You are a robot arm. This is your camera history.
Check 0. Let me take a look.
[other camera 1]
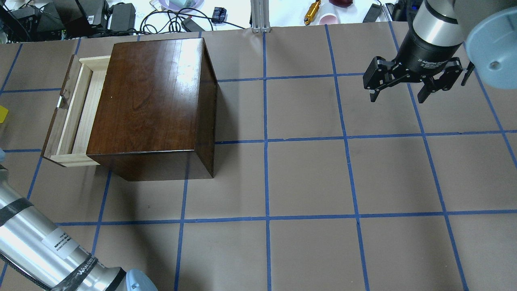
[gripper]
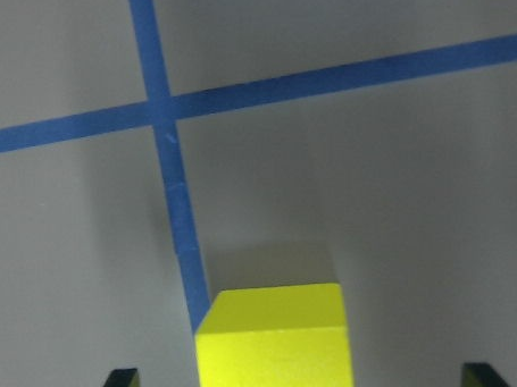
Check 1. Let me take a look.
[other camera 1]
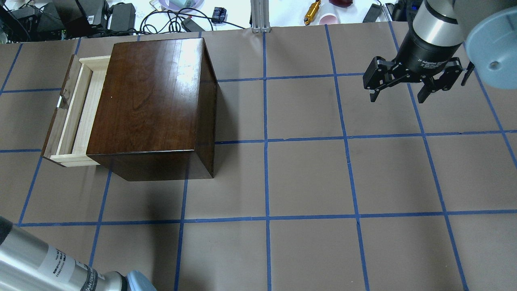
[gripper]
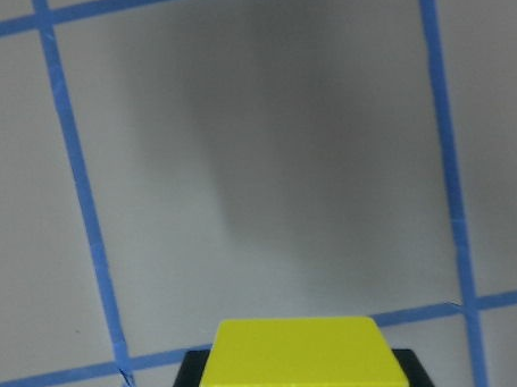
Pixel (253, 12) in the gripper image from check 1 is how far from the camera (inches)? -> Pixel (253, 12) in the gripper image from check 1 sits about 12.9 in away.
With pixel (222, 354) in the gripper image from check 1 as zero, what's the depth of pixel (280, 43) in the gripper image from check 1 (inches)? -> 7.2 in behind.
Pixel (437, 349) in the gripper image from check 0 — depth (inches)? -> 8.2 in from the camera.
